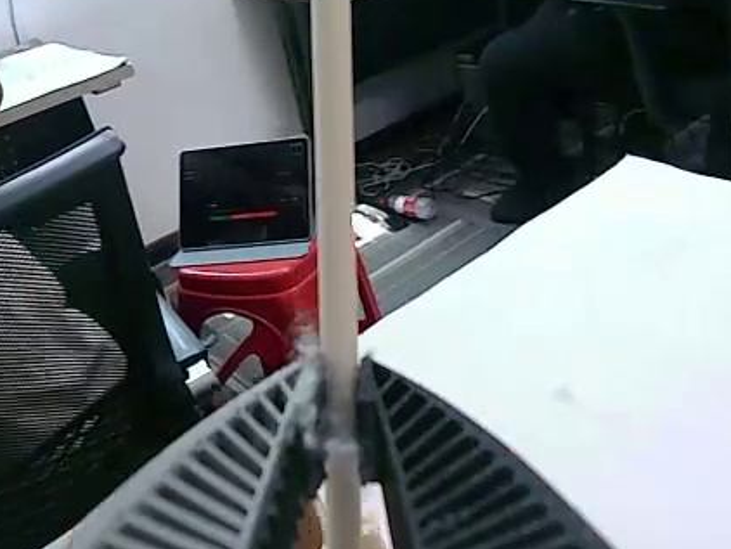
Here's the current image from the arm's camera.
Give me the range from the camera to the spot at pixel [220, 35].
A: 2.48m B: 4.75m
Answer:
A
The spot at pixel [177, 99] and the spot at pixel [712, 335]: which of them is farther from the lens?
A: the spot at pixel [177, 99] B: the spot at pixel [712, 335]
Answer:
A
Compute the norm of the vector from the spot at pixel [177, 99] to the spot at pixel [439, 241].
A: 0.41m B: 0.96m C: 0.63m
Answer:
B
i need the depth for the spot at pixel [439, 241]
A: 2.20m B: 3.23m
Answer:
A
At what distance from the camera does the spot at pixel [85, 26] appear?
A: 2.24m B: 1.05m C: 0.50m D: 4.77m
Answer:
A
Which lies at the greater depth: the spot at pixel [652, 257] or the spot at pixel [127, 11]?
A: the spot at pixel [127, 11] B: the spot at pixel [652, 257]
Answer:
A
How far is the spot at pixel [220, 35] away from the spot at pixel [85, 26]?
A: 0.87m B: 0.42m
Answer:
B
